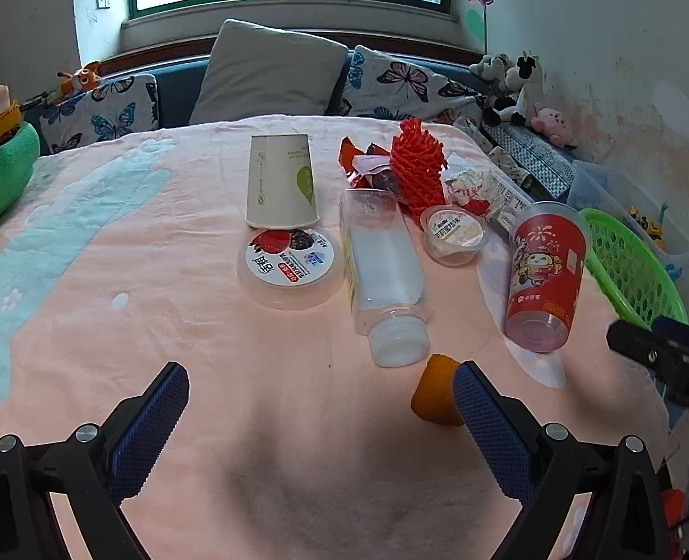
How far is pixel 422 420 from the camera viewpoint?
198mm

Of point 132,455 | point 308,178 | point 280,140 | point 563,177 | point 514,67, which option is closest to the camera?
point 132,455

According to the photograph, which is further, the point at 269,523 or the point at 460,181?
the point at 460,181

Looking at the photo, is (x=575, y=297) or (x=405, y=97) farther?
(x=405, y=97)

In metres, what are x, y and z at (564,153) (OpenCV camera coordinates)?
(0.837, -0.460, 0.960)

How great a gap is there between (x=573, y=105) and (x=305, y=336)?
141.8 cm

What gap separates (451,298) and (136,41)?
2.131 meters

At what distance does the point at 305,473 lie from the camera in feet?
0.551

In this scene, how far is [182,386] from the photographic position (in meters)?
0.099

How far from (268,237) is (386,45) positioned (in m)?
1.543

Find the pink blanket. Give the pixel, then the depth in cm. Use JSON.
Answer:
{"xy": [211, 389], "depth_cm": 19.8}

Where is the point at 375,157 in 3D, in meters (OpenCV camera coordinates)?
(0.036, -0.137, 0.347)

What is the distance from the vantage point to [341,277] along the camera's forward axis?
10.78 inches

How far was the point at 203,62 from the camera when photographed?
3.247 feet

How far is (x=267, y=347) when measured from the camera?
226mm

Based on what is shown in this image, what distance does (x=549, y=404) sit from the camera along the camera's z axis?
0.207 metres

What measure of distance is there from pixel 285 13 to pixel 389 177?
1789mm

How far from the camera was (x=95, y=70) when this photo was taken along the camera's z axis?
0.888 meters
